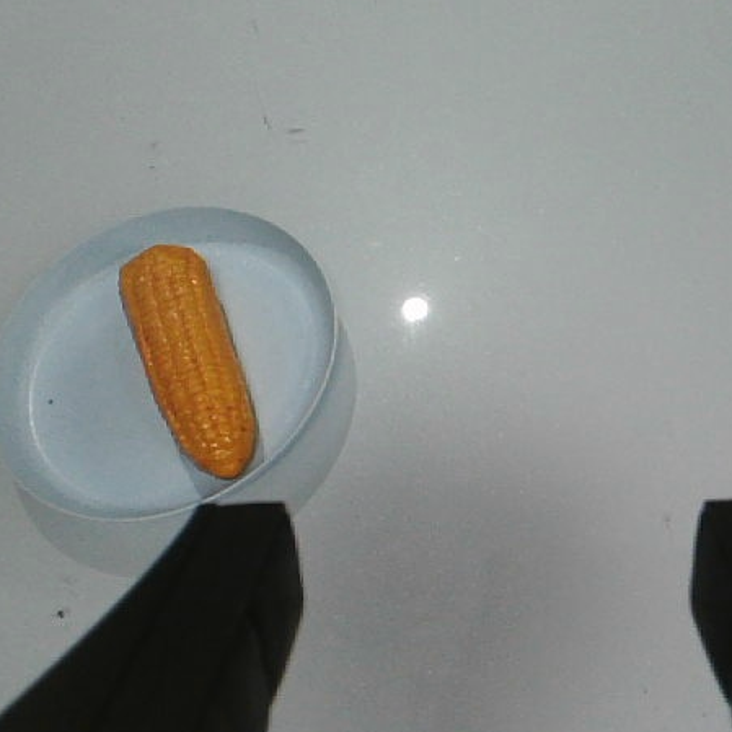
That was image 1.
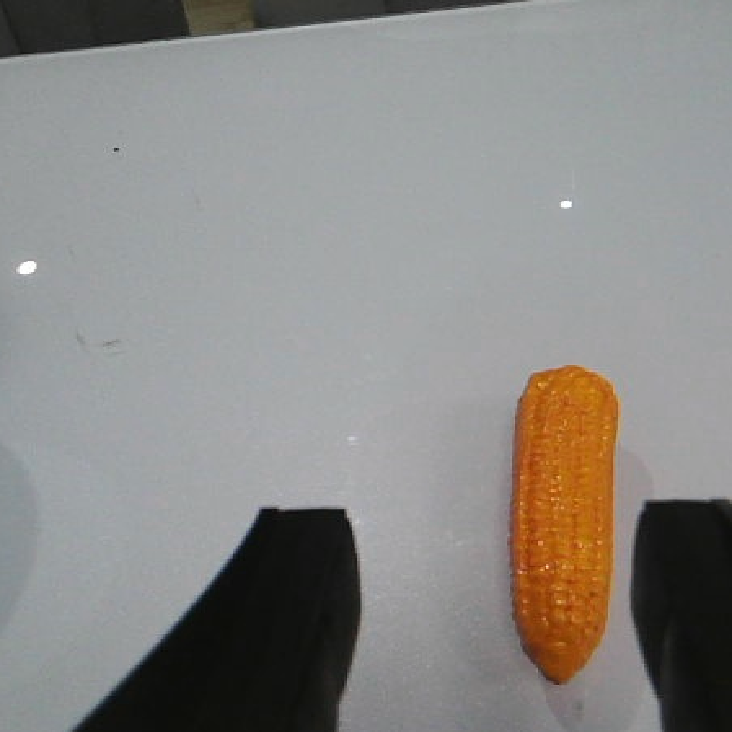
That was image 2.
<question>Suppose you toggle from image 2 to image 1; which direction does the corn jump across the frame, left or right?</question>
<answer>left</answer>
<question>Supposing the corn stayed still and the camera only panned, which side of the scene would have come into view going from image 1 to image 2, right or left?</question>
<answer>left</answer>
